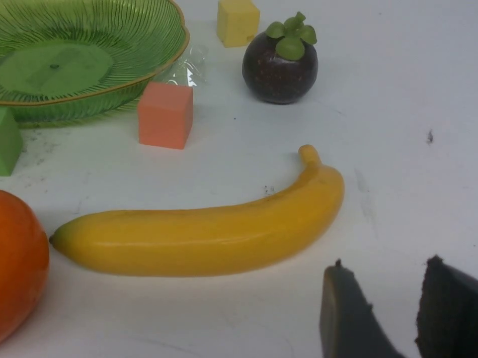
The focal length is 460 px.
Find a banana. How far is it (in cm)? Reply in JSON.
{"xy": [201, 236], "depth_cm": 25.5}
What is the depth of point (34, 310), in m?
0.253
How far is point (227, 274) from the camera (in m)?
0.272
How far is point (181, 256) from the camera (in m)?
0.254
